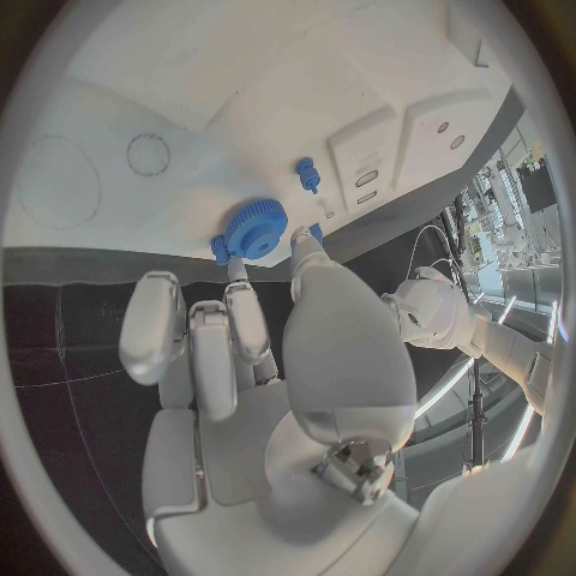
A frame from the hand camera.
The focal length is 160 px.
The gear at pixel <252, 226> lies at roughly 13 cm from the camera.
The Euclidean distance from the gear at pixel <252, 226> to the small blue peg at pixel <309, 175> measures 6 cm.
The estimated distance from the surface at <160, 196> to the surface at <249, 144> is 6 cm.
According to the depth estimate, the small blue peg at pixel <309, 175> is 10 cm from the camera.
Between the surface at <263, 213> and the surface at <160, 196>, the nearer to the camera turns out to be the surface at <160, 196>.
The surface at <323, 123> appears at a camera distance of 8 cm.
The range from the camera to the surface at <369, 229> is 32 cm.
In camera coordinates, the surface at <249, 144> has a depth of 8 cm.
